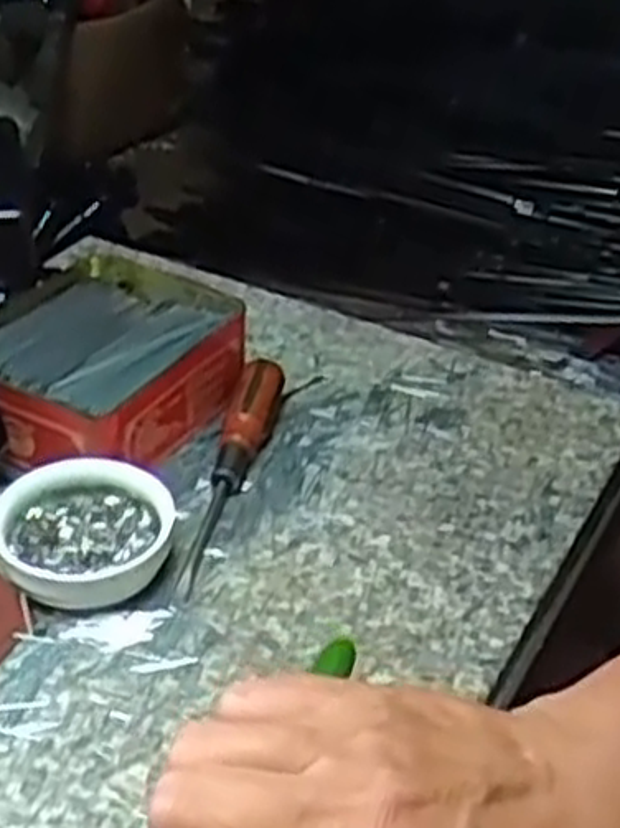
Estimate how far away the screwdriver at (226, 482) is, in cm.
53.1
